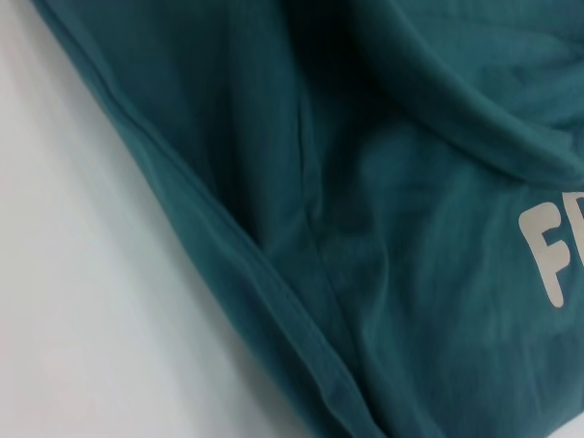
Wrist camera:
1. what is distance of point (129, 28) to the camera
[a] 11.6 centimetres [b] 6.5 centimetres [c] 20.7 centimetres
[c]
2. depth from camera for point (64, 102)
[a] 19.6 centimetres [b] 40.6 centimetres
[a]
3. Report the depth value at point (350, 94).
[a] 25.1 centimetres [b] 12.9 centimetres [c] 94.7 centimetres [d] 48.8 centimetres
[a]
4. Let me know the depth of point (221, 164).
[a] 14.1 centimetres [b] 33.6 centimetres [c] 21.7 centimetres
[c]
